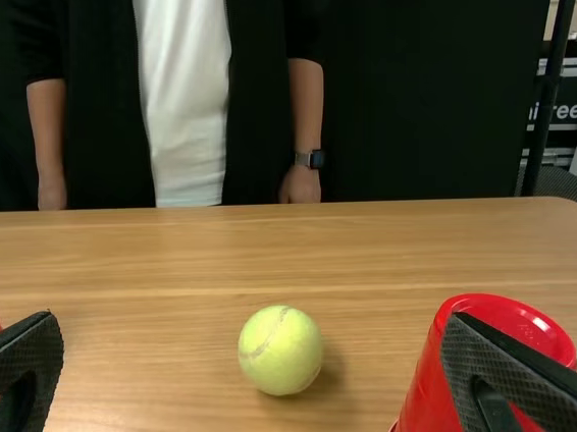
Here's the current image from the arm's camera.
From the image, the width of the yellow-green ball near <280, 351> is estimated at 64 mm.
